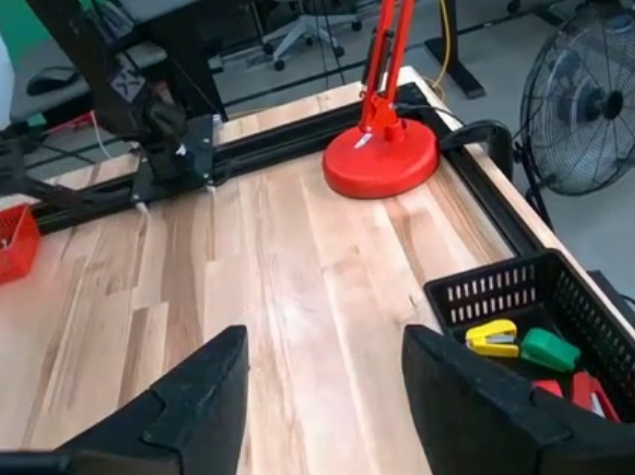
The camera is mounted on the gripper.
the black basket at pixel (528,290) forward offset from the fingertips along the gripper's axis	11.0 inches
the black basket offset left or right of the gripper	right by 7.6 inches
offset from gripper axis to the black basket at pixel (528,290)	right by 7.6 inches, down by 4.5 inches
